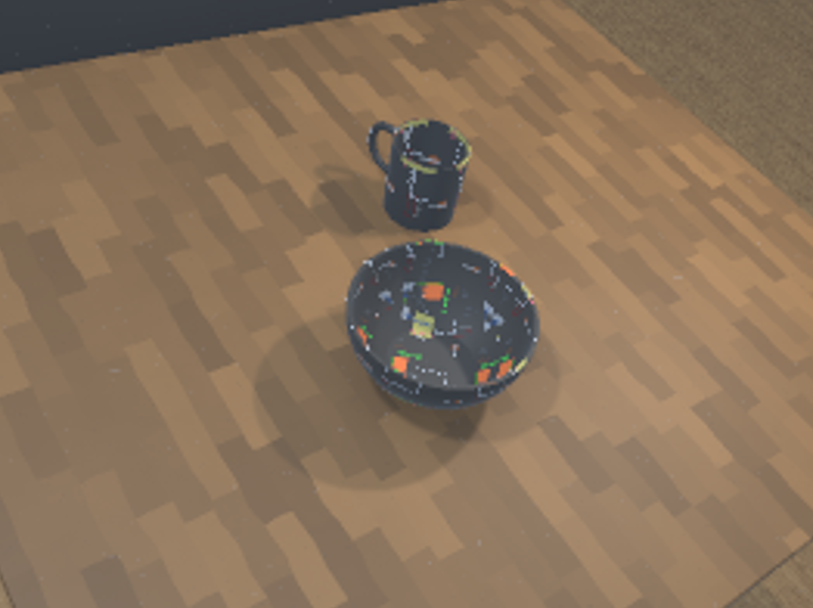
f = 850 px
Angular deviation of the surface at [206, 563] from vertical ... 90°
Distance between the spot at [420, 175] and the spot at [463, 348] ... 192 mm
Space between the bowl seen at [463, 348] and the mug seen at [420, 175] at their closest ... 97 mm
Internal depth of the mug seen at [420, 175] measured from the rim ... 83 mm
